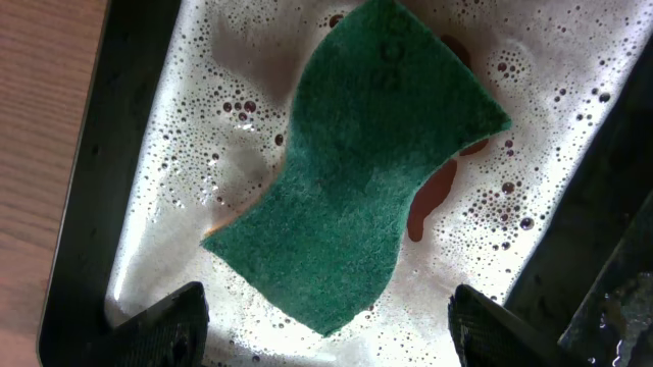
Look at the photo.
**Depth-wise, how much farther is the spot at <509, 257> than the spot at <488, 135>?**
3.3 cm

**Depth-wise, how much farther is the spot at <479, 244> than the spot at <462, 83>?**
3.8 cm

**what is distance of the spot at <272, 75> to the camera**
13.2 cm

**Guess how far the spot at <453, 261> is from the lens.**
15.1 cm

